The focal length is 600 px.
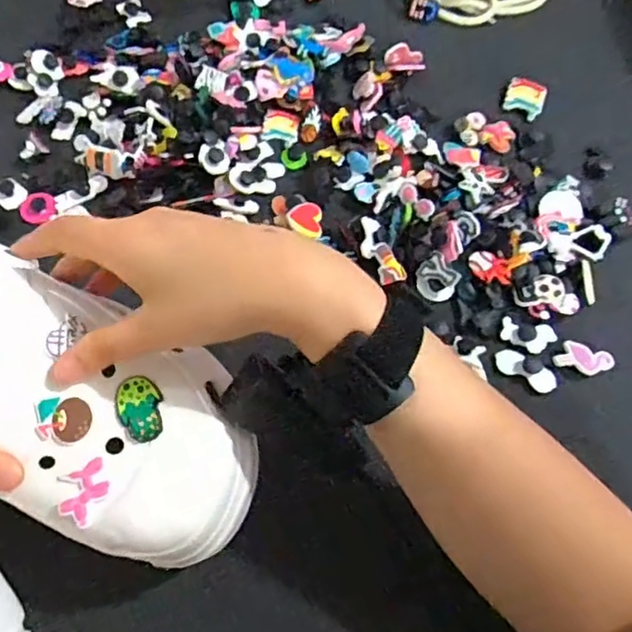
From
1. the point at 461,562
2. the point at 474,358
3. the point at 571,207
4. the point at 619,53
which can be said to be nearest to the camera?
the point at 461,562

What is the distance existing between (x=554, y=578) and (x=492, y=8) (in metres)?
0.446

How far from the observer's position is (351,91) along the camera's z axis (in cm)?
47.3

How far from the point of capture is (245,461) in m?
0.291

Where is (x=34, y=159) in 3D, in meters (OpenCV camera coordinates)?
(-0.209, -0.116, 0.419)

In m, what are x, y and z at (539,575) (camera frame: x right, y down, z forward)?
(0.099, 0.116, 0.283)

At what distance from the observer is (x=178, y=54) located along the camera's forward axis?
0.451 metres

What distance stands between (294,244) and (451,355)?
0.293 ft

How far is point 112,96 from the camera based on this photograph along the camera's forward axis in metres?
0.441

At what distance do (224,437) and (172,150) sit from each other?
0.224 meters

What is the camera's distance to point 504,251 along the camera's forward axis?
0.400 meters

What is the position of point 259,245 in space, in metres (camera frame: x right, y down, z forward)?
(-0.025, -0.030, 0.247)

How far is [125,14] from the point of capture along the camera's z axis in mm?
487

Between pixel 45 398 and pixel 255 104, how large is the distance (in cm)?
27.8

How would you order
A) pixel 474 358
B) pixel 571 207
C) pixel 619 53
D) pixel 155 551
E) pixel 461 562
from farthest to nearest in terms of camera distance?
pixel 619 53 → pixel 571 207 → pixel 474 358 → pixel 461 562 → pixel 155 551

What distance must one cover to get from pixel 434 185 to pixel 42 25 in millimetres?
350

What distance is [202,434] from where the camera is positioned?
27.9 centimetres

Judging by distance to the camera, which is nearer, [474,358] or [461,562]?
[461,562]

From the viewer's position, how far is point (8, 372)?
262mm

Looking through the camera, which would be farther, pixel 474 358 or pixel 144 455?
pixel 474 358

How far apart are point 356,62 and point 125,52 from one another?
0.186m

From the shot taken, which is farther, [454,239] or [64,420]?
[454,239]

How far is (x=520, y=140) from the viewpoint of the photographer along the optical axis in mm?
468
